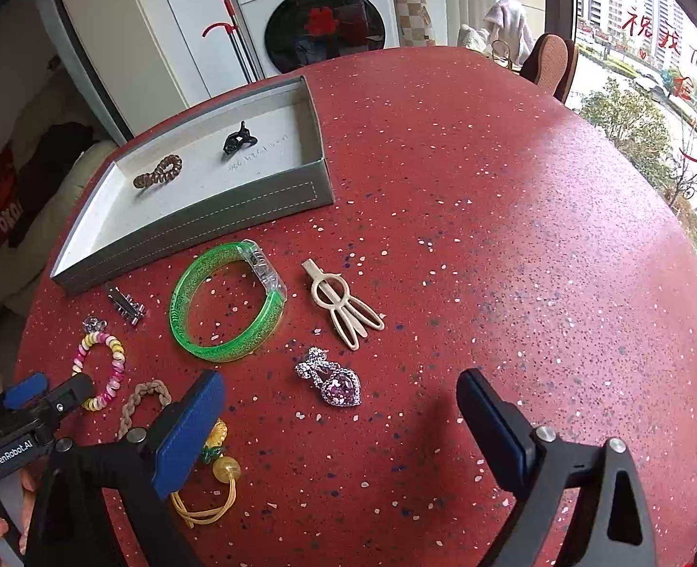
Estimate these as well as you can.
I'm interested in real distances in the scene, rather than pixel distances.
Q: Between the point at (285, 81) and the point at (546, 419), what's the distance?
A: Best guess: 38.5 centimeters.
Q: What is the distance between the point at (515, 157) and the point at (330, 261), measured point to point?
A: The distance is about 17.6 centimeters.
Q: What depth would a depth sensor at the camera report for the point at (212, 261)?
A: The camera is 17.7 centimeters from the point at (212, 261).
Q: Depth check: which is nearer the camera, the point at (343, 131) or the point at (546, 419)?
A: The point at (546, 419).
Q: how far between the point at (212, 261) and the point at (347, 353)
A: 10.7 centimeters
